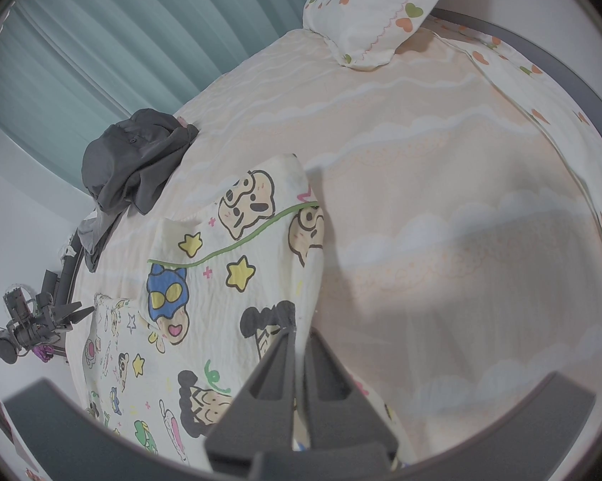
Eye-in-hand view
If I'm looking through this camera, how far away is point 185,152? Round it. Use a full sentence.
Point 185,152 appears at a camera distance of 27 cm.
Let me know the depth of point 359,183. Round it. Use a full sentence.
The camera sees point 359,183 at a depth of 11 cm.
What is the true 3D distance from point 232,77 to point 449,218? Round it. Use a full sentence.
The 3D distance between point 232,77 and point 449,218 comes to 73 cm.
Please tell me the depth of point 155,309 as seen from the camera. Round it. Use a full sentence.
Point 155,309 has a depth from the camera of 10 cm.
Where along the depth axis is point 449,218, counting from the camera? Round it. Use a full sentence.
Point 449,218 sits 8 cm from the camera.
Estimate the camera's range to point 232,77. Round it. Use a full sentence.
The scene depth at point 232,77 is 47 cm.
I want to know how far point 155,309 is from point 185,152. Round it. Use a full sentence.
Between point 155,309 and point 185,152, the distance is 29 cm.
